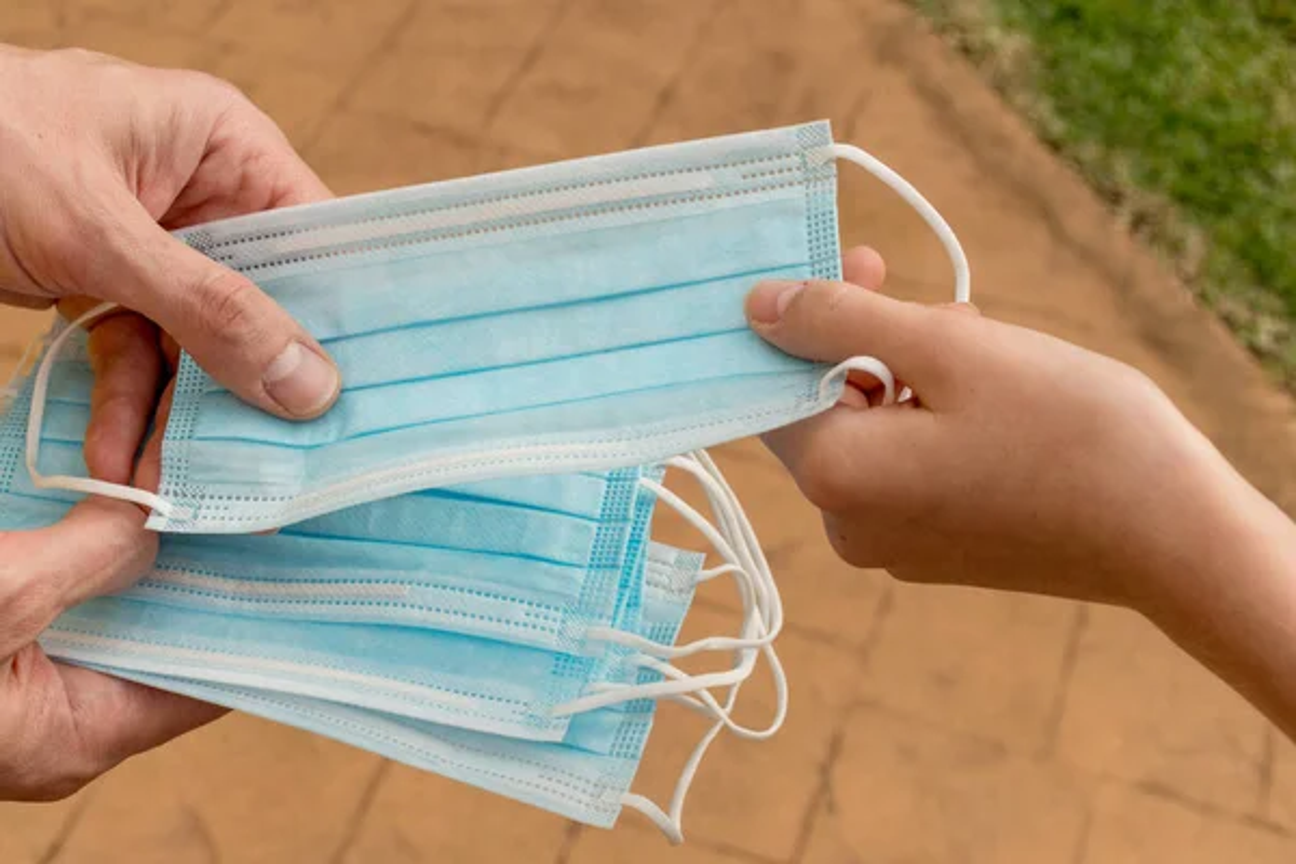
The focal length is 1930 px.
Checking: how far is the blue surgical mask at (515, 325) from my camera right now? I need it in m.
0.512 m
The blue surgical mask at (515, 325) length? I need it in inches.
9.6 in
